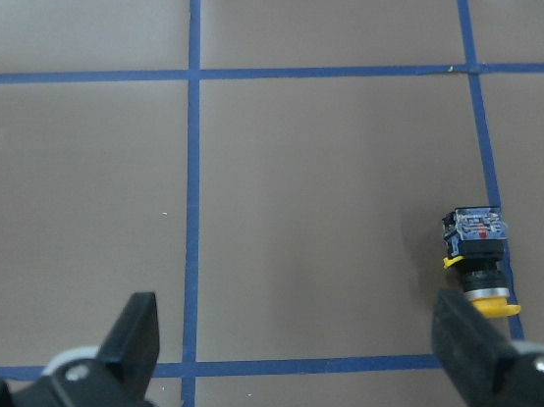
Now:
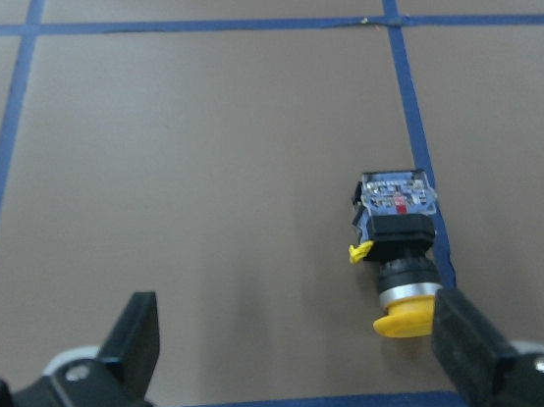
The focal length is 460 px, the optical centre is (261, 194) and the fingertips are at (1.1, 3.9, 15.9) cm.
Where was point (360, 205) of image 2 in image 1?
[453, 230]
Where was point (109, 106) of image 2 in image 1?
[263, 140]
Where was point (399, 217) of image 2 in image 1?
[481, 241]
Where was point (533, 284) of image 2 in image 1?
out of view
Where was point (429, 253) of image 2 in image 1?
[498, 264]
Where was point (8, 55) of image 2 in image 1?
[181, 96]
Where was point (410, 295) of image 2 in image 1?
[487, 295]
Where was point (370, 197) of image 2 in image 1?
[462, 226]
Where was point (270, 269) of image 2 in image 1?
[387, 269]
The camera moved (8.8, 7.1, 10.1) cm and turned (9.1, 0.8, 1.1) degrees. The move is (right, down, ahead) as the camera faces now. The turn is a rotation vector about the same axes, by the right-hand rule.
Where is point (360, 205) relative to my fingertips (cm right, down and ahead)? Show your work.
In image 1: (453, 230)
Lens distortion: small
Corrected for the turn = (453, 230) rotated by (-9.1, -0.8, -1.1) degrees = (452, 301)
Shift in y = 301 − 205 = 96 px
Pixels from centre = 301 − 194 = 107 px
Depth = (focal length × move down − pixels from centre × move ahead) ÷ shift = (460 × 7.1 − 107 × 10.1) ÷ 96 = (3266 − 1080.7) ÷ 96 = 2185.3 ÷ 96 = 22.8 cm
Right of the camera = (x − centre x) × depth ÷ focal length = (360 − 261) × 22.8 ÷ 460 = 4.9 cm
Down from the camera = (y − centre y) × depth ÷ focal length = (205 − 194) × 22.8 ÷ 460 = 0.5 cm
Offset = (right, down, depth) − fingertips = (4.9, 0.5, 22.8) − (1.1, 3.9, 15.9) = (3.8, -3.4, 6.9) cm
Would the fingertips close on that exact spot? no
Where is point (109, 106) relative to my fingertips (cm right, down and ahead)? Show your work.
In image 1: (263, 140)
Lens distortion: small
Corrected for the turn = (263, 140) rotated by (-9.1, -0.8, -1.1) degrees = (256, 213)
Shift in x = 256 − 109 = 147 px
Pixels from centre = 256 − 261 = -5 px
Depth = (focal length × move right − pixels from centre × move ahead) ÷ shift = (460 × 8.8 − (-5) × 10.1) ÷ 147 = (4048 − (-50.5)) ÷ 147 = 4098.5 ÷ 147 = 27.9 cm
Right of the camera = (x − centre x) × depth ÷ focal length = (109 − 261) × 27.9 ÷ 460 = -9.2 cm
Down from the camera = (y − centre y) × depth ÷ focal length = (106 − 194) × 27.9 ÷ 460 = -5.3 cm
Offset = (right, down, depth) − fingertips = (-9.2, -5.3, 27.9) − (1.1, 3.9, 15.9) = (-10.3, -9.2, 12.0) cm
Would the fingertips close on that exact spot? no
